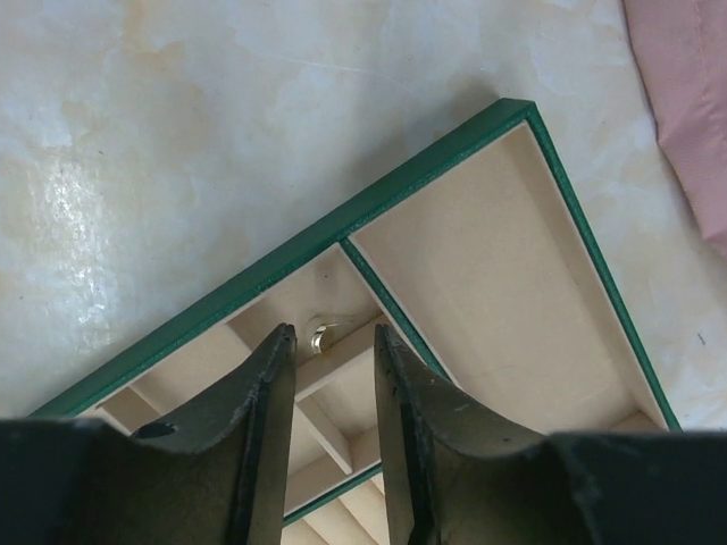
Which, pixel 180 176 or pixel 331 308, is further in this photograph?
pixel 331 308

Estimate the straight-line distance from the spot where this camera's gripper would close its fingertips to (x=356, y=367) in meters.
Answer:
0.043

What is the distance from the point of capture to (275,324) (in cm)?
17.6

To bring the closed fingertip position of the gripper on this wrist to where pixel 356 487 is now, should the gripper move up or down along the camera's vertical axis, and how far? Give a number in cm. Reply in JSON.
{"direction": "down", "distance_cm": 6.5}

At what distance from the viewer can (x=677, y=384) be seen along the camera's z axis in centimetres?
22.2

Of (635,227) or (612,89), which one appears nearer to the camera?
(612,89)

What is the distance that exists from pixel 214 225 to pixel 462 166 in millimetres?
86

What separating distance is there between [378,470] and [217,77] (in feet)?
0.485

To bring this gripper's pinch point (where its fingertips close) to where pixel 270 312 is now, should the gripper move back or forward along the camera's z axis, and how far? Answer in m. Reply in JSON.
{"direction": "forward", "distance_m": 0.025}

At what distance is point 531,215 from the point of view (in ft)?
0.578

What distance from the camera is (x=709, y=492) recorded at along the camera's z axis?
0.104 feet

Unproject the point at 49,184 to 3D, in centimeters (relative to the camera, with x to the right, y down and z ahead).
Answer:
(-10.1, -2.8, 15.1)

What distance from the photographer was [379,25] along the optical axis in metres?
0.150

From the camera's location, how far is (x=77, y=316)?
0.169 m

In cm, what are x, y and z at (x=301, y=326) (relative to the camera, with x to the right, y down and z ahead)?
(-2.3, 2.0, 17.7)

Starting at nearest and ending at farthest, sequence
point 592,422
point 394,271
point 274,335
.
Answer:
point 274,335 < point 394,271 < point 592,422

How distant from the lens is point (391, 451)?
4.11 inches

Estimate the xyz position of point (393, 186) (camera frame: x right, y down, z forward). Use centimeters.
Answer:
(0.9, -2.7, 15.5)

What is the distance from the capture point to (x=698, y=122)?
0.565 ft

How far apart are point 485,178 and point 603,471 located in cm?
14.5

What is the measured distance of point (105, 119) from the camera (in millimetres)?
147

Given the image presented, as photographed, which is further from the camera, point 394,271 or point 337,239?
point 394,271

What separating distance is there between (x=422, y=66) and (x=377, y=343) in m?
0.088

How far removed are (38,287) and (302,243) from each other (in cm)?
9.4

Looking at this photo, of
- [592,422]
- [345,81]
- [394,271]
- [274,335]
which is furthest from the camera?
[592,422]

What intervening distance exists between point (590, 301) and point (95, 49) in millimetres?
191

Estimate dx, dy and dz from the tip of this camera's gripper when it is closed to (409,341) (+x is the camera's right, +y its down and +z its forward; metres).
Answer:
(0.025, 0.004, 0.021)
